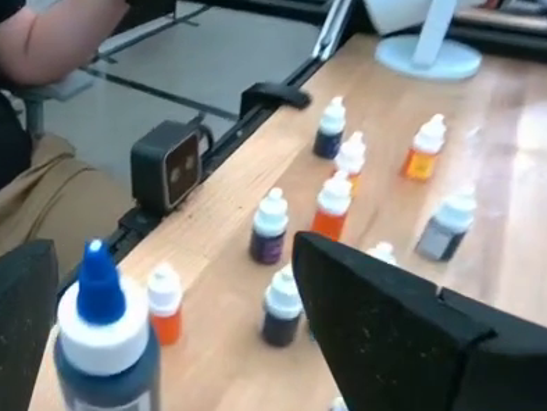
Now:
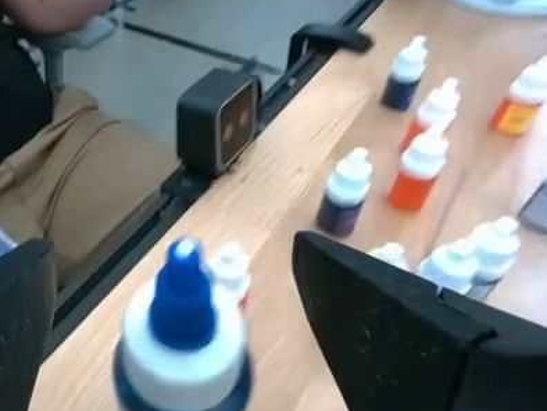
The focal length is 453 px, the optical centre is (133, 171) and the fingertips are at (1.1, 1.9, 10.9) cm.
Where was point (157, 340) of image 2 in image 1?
[83, 317]
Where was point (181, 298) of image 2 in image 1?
[95, 282]
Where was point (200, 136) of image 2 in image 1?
[150, 179]
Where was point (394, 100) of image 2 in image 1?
[323, 150]
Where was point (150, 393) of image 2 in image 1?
[79, 359]
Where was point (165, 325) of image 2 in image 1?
[88, 304]
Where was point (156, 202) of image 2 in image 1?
[113, 235]
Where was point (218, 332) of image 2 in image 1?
[127, 309]
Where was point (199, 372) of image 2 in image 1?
[114, 338]
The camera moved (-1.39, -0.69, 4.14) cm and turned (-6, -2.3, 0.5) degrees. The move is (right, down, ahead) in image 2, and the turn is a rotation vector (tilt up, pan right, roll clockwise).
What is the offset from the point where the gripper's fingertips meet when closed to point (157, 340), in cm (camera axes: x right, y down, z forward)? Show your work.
Match in image 1: (83, 317)
Lens distortion: small
Corrected for the turn = (83, 317) rotated by (6, 2.3, -0.5) degrees = (103, 266)
Shift in y = 266 - 340 = -74 px
Pixels from centre = 266 - 171 = 95 px
Depth = (focal length × move down - pixels from centre × move ahead) / shift = (453 × (-0.69) - 95 × 4.14) / (-74) = (-312.57 - 393.3) / (-74) = -705.87 / (-74) = 9.5 cm
Right of the camera = (x - centre x) × depth / focal length = (157 - 133) × 9.5 / 453 = 0.5 cm
Down from the camera = (y - centre y) × depth / focal length = (340 - 171) × 9.5 / 453 = 3.5 cm
Offset = (right, down, depth) - fingertips = (0.5, 3.5, 9.5) - (1.1, 1.9, 10.9) = (-0.6, 1.6, -1.4) cm
Would the fingertips close on that exact spot? maybe
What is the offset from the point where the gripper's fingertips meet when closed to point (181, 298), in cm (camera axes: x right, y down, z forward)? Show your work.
Match in image 1: (95, 282)
Lens distortion: small
Corrected for the turn = (95, 282) rotated by (6, 2.3, -0.5) degrees = (115, 233)
Shift in x = 115 - 181 = -66 px
Pixels from centre = 115 - 133 = -18 px
Depth = (focal length × move right - pixels from centre × move ahead) / shift = (453 × (-1.39) - (-18) × 4.14) / (-66) = (-629.67 - (-74.52)) / (-66) = -555.15 / (-66) = 8.4 cm
Right of the camera = (x - centre x) × depth / focal length = (181 - 133) × 8.4 / 453 = 0.9 cm
Down from the camera = (y - centre y) × depth / focal length = (298 - 171) × 8.4 / 453 = 2.4 cm
Offset = (right, down, depth) - fingertips = (0.9, 2.4, 8.4) - (1.1, 1.9, 10.9) = (-0.2, 0.5, -2.5) cm
Would the fingertips close on that exact spot? maybe
